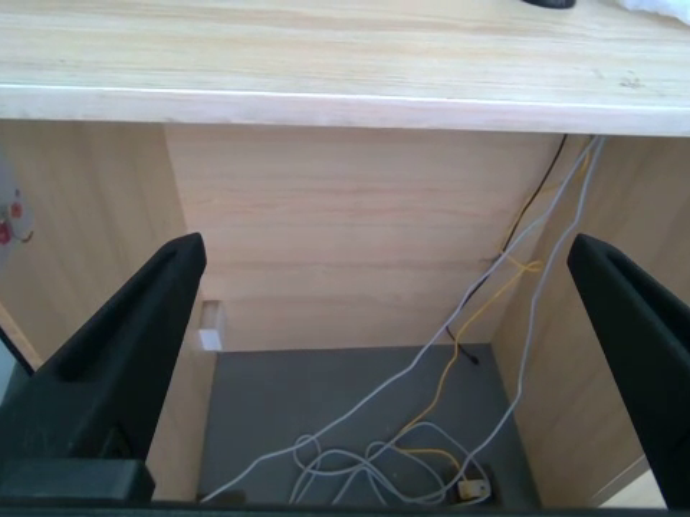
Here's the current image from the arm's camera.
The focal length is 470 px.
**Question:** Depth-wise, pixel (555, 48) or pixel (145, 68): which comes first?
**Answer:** pixel (145, 68)

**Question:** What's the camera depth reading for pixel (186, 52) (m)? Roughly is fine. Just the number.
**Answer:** 0.29

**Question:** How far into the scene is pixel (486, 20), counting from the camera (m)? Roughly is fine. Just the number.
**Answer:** 0.34

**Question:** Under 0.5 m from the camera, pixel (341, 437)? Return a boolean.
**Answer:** false

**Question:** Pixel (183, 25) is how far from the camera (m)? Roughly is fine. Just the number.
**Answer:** 0.31

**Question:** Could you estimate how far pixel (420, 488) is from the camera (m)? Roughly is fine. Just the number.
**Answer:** 1.02

